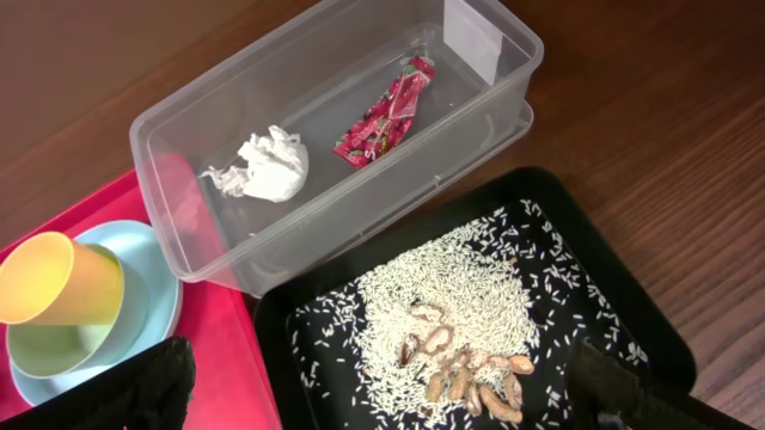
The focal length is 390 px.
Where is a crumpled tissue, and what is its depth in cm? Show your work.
Pixel: (265, 166)
Opposite edges: (233, 196), (301, 142)
Span in the image = sqrt((301 - 233)^2 + (196 - 142)^2) = 87 px
Actual span: about 8.5 cm
Depth = focal length * actual span / span in the image = 390 * 8.5 / 87 = 38.1 cm
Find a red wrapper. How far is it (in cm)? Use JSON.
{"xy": [385, 110], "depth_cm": 38.8}
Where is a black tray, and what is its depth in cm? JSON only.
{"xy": [652, 329], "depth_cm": 26.4}
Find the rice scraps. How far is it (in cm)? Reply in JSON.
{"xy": [442, 298], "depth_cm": 32.1}
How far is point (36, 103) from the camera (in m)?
0.497
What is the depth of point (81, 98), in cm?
52.0
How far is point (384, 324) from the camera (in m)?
0.323
